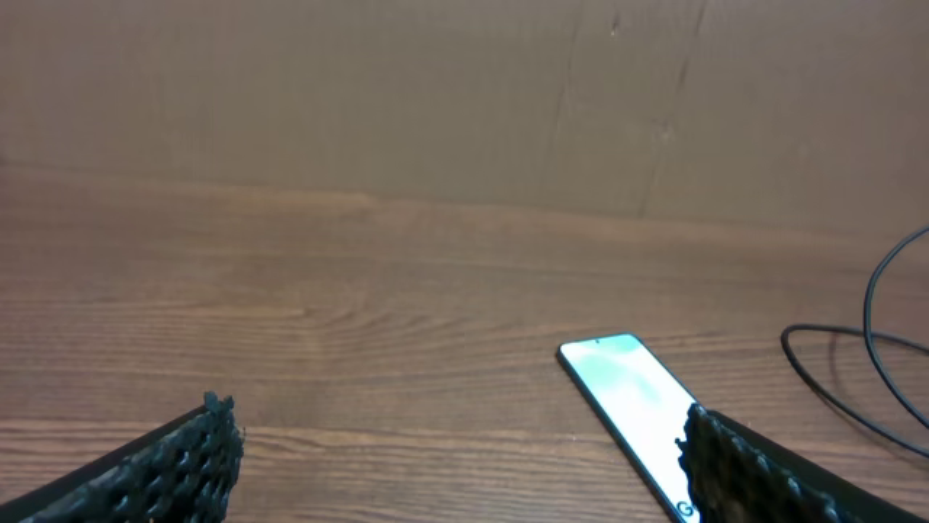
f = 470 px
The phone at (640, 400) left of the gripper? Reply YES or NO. NO.
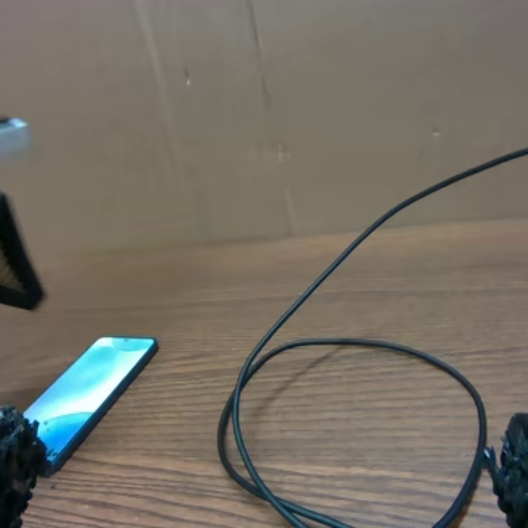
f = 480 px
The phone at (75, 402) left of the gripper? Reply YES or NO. YES.
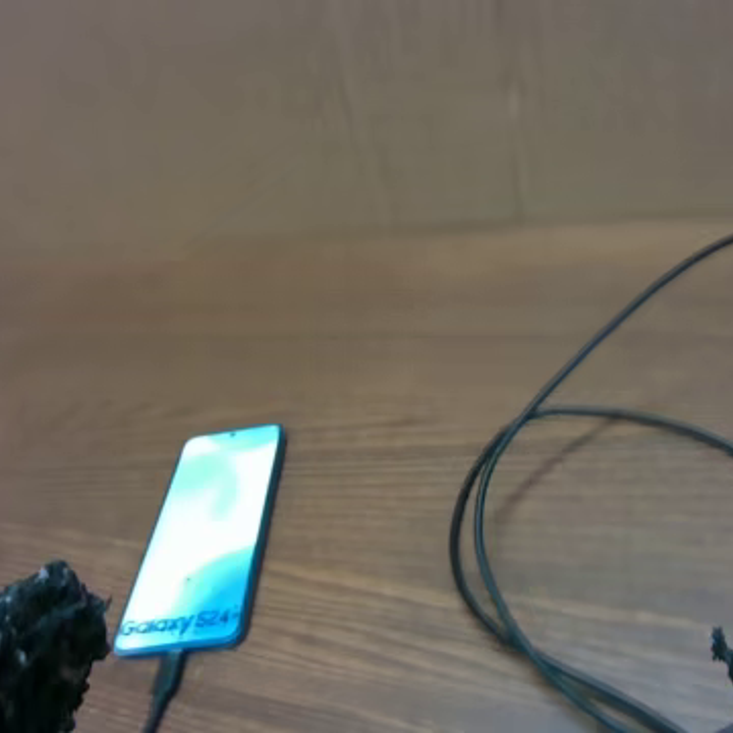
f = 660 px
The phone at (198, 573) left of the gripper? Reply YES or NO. YES.
